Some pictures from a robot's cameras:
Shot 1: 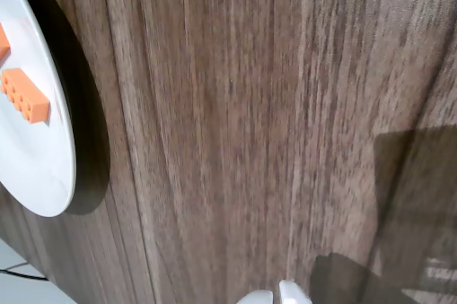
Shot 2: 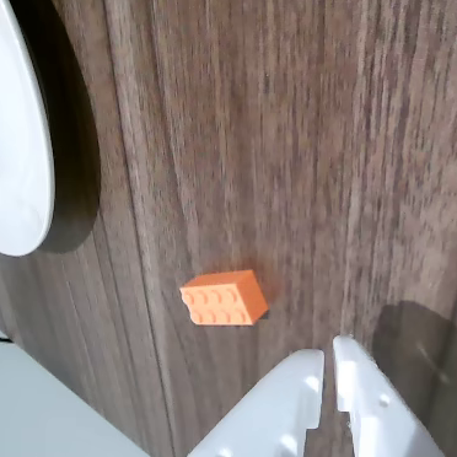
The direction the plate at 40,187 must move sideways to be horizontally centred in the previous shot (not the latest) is right.
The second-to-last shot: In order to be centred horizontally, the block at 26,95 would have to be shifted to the right.
